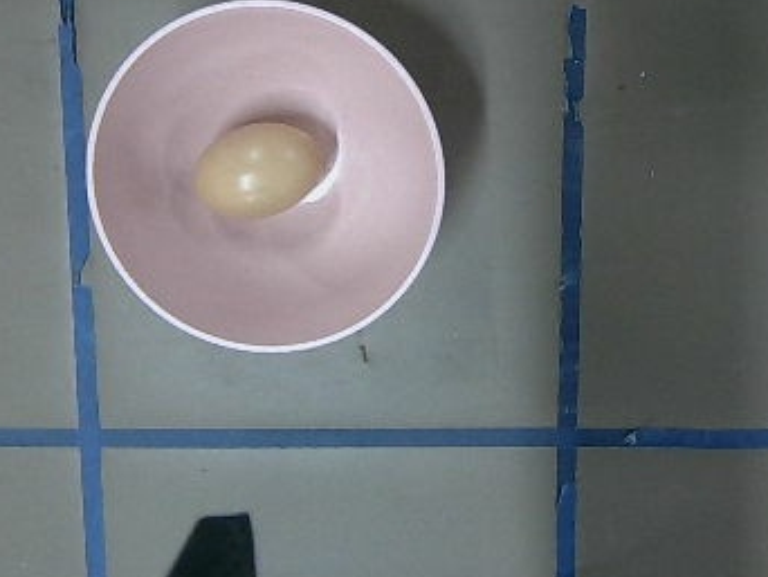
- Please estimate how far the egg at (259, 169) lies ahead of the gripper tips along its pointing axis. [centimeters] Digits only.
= 30.8
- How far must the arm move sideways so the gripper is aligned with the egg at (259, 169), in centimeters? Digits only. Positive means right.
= -11.3
